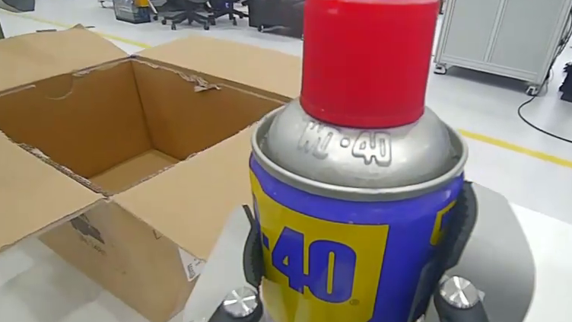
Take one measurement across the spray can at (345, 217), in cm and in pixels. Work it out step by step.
True size ~ 5.3 cm
Endpoints: (259, 222), (450, 211)
Size in pixels = sqrt((450 - 259)**2 + (222 - 211)**2) = 191 px
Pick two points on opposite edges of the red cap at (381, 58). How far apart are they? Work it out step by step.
True size ~ 3.0 cm
Endpoints: (303, 52), (429, 62)
Size in pixels = sqrt((429 - 303)**2 + (62 - 52)**2) = 126 px
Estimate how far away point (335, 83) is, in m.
0.085
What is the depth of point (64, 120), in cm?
48.0
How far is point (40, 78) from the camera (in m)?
0.444
